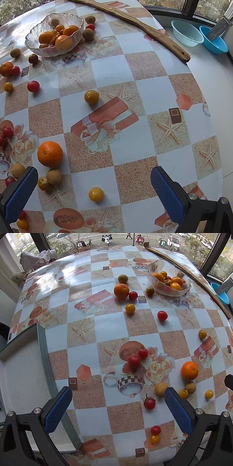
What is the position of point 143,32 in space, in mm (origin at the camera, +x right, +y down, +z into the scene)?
(70, -195, 265)

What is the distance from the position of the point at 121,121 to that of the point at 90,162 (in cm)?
7.7

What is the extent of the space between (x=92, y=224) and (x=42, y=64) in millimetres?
316

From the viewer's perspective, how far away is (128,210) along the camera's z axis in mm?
166

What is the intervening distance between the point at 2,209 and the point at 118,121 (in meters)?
0.182

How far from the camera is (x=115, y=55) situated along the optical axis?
0.798ft

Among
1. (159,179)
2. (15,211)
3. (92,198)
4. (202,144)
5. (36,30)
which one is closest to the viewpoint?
(15,211)

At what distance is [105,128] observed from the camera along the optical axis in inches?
7.95

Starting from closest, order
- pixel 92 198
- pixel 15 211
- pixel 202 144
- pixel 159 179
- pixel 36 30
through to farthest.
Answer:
pixel 15 211 → pixel 159 179 → pixel 92 198 → pixel 202 144 → pixel 36 30

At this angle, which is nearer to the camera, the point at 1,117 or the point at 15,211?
the point at 15,211

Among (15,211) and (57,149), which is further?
(57,149)

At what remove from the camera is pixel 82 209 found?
16.4 cm

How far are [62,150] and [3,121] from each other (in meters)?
0.153

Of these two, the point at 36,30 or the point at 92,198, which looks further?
the point at 36,30

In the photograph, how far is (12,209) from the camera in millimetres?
47

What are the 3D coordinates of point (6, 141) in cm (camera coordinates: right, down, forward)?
(-20.7, 4.2, 18.7)

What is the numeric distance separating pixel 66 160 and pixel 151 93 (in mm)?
175

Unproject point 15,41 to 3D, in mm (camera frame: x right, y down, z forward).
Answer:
(-282, -237, 269)

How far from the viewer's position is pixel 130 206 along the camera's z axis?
0.550 feet

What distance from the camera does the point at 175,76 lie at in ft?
0.758

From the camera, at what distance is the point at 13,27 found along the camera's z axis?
0.294 meters

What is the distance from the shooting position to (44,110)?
0.209 m

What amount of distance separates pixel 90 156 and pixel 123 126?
0.068m
